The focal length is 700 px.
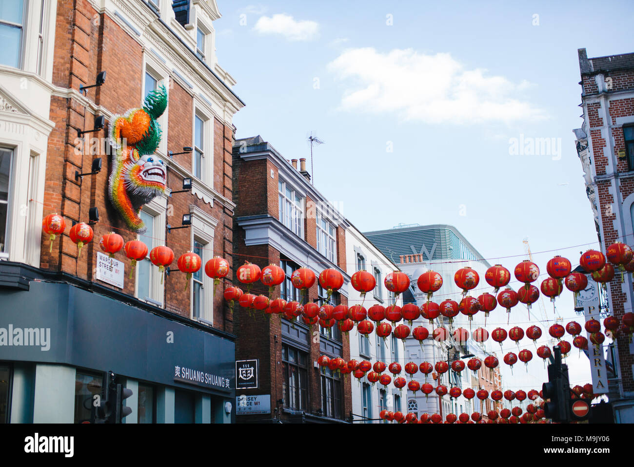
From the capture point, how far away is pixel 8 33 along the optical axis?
15406 millimetres

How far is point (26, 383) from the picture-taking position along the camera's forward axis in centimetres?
1413

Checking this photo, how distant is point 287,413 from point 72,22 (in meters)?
16.2

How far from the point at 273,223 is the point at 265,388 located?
649cm

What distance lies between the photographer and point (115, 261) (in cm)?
1706

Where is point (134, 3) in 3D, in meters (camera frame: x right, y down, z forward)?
(-4.93, -6.20, 18.94)

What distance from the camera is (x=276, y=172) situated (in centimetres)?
2984

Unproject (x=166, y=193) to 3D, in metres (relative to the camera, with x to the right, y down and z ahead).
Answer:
(-4.31, -1.14, 20.05)

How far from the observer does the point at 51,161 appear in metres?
15.6

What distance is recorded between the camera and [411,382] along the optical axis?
28.7 metres

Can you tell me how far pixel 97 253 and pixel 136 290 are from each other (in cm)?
207

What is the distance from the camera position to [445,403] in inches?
2303

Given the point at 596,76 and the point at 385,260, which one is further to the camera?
the point at 385,260

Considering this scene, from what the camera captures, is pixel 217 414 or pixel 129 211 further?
pixel 217 414

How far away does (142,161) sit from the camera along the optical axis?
17594mm

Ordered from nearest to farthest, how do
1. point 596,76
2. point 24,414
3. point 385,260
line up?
point 24,414, point 596,76, point 385,260

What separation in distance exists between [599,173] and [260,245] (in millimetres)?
13187

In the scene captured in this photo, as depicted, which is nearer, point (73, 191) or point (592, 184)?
point (73, 191)

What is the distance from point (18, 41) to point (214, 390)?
35.9 ft

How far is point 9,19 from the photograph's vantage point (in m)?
15.5

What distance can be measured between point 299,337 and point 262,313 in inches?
149

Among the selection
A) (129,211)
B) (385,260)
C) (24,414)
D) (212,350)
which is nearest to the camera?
(24,414)

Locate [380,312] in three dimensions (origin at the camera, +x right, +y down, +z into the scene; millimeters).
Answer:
(1874, 2334, 20656)
